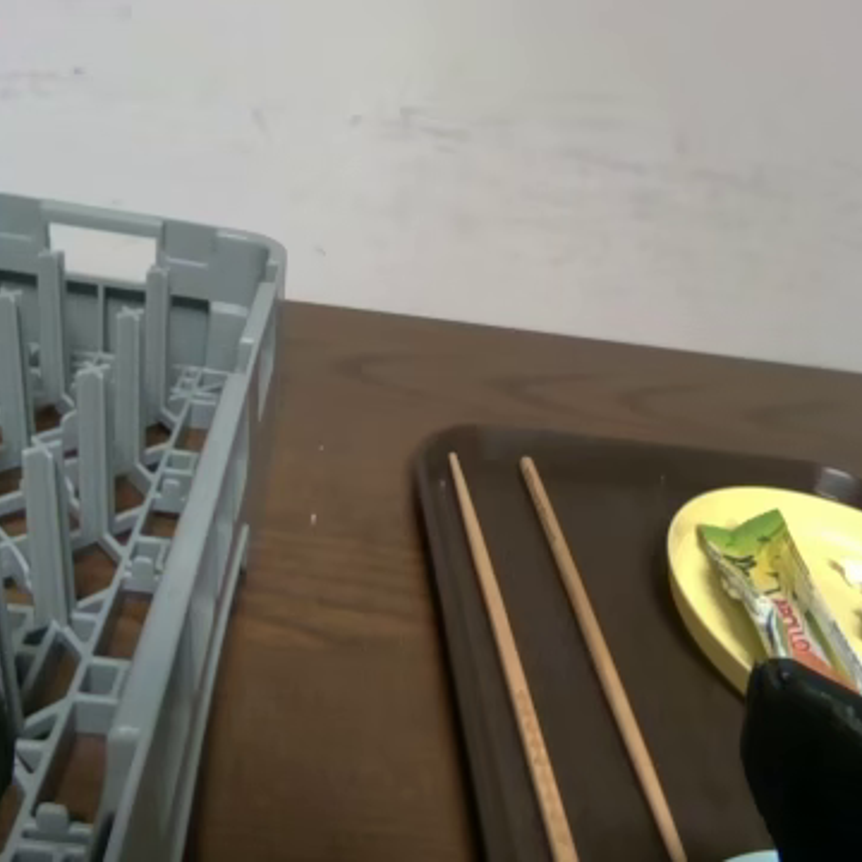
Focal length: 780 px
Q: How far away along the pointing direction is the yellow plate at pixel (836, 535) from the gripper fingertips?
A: 289 millimeters
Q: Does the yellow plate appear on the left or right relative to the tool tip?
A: right
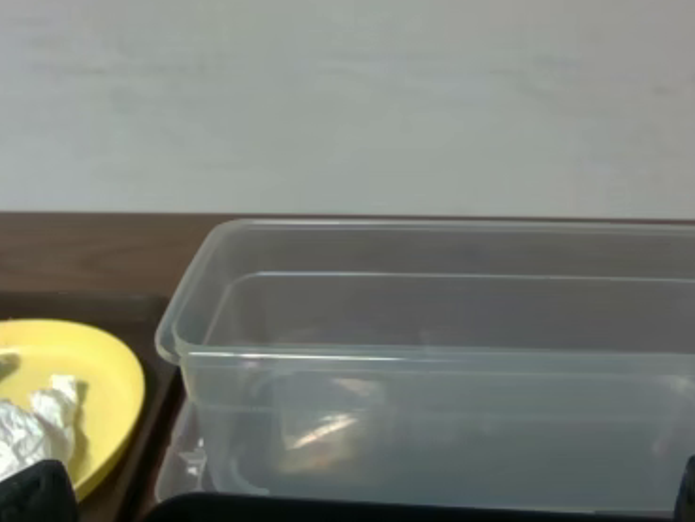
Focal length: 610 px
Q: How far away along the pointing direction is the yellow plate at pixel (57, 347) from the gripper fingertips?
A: 270 millimeters
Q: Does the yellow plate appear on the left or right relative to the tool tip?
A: left
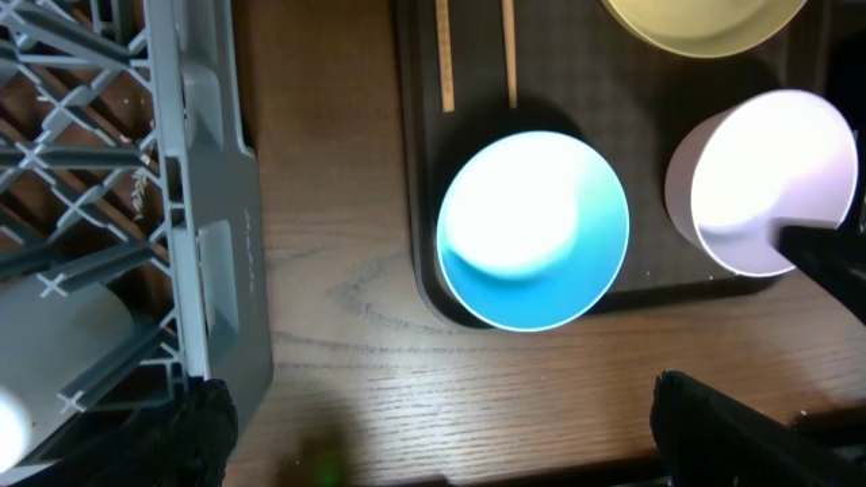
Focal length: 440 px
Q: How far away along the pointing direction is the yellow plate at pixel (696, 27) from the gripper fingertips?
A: 266 millimeters
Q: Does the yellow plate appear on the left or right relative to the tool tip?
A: right
